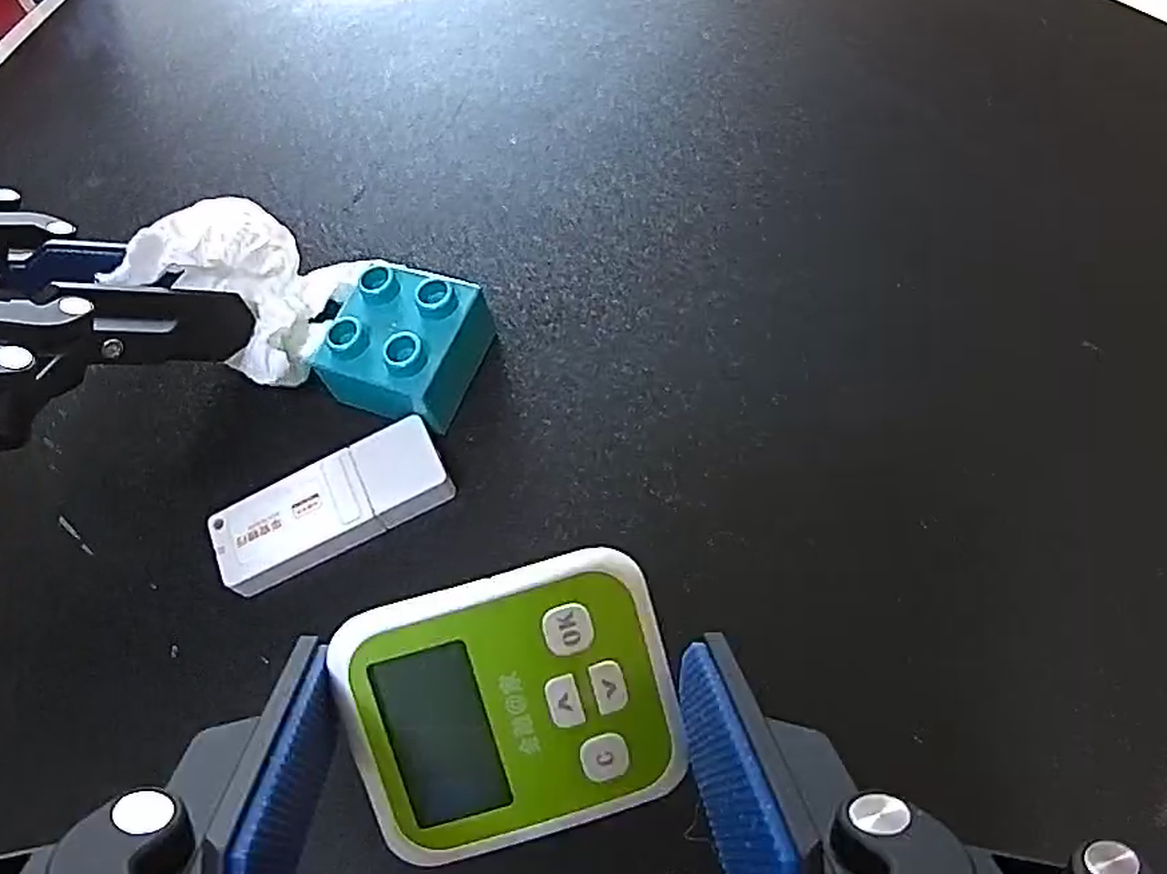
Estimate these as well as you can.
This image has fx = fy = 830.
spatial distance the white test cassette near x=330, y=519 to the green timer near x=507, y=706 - 7.9 cm
